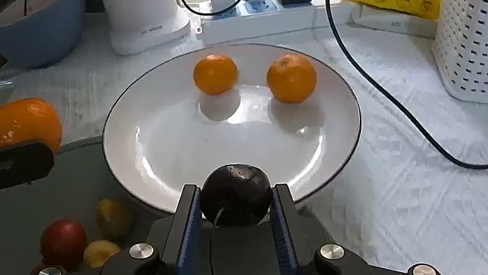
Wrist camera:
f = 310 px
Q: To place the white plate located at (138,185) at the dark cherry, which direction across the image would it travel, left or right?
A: right
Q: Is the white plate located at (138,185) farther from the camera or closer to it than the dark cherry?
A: farther
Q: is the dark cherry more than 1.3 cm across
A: yes
